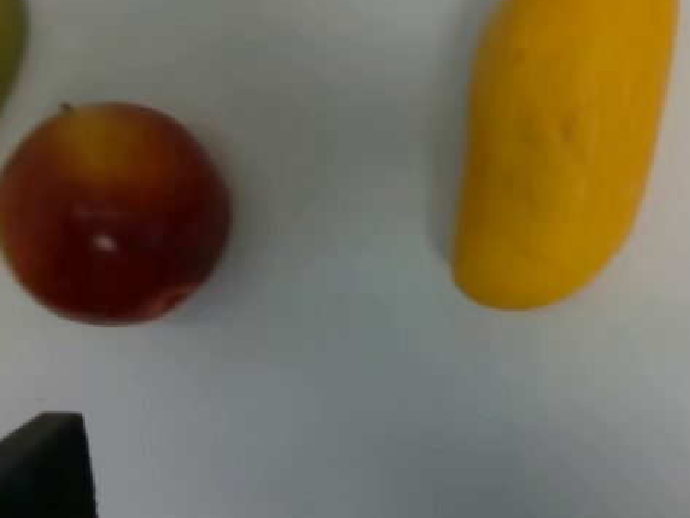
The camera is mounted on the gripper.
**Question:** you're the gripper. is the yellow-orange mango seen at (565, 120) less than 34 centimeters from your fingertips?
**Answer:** Yes.

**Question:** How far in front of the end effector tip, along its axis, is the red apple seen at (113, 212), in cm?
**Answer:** 15.2 centimeters.

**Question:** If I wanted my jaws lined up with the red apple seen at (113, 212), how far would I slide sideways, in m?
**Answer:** Left: 0.092 meters.

